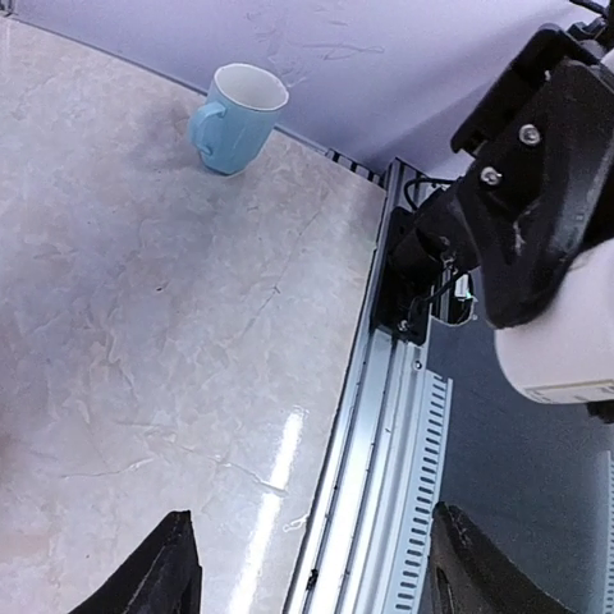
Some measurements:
Seen from the wrist camera, if the arm fetches the pale blue mug and brings it back to the gripper's starting point, is the trip out a move to the left?
yes
Nudging the pale blue mug sideways with fingers on its left side in the camera's view: away from the gripper or toward the gripper?
toward the gripper
